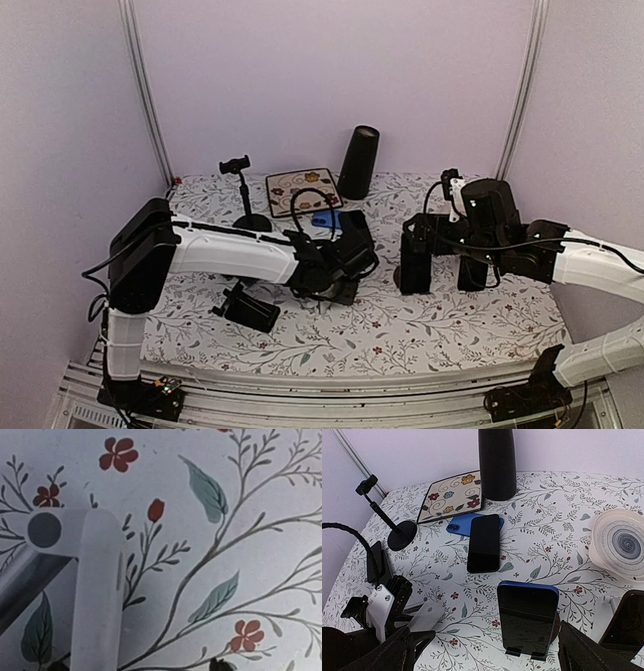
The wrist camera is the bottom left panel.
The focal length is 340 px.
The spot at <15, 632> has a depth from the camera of 5.2 inches.
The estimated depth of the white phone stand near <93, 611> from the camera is 2.9 inches.
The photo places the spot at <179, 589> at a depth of 5.4 inches.
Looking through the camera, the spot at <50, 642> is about 5.3 inches away.
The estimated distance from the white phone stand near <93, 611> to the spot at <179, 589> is 2.7 inches.
